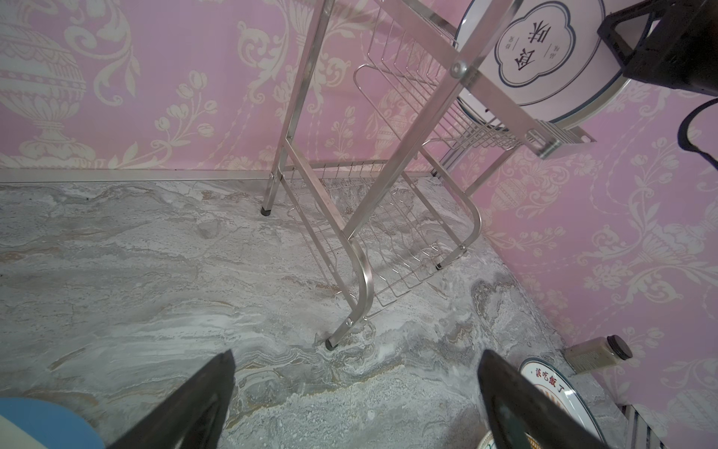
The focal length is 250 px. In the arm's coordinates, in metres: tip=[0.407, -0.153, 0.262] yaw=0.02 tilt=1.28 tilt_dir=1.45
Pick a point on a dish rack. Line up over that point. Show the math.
Dish rack: pixel (360, 212)
Spot straight below the gripper: (241, 444)
Error right in the picture: about 0.037 m
Error up in the picture: about 0.152 m
Picture right, in the arm's axes = (cos(yaw), sin(yaw)) = (cos(0.02), sin(0.02)) = (1.000, 0.020)
Picture up, in the arm's axes = (-sin(yaw), cos(yaw)) = (-0.020, 1.000)
Move = error right * picture right + error up * picture up = 0.037 * (1.000, 0.020) + 0.152 * (-0.020, 1.000) = (0.034, 0.153) m
Target = tip + move = (0.407, -0.153) + (0.034, 0.153) = (0.441, 0.000) m
Length of the move = sqrt(0.034^2 + 0.153^2) = 0.157 m
Lined up before moving (within 0.02 m)? 0.157 >= 0.02, so no
